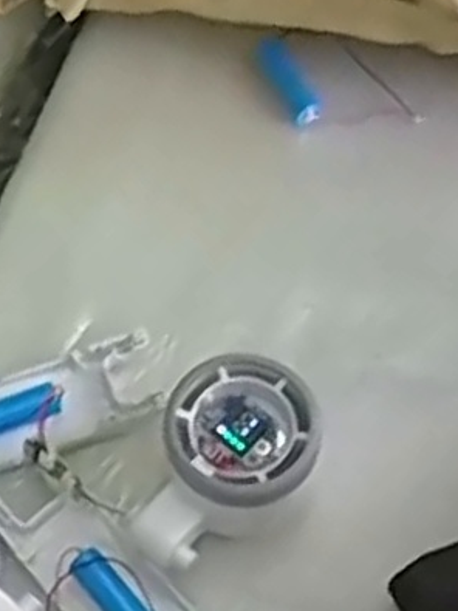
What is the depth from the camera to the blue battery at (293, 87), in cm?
53.7
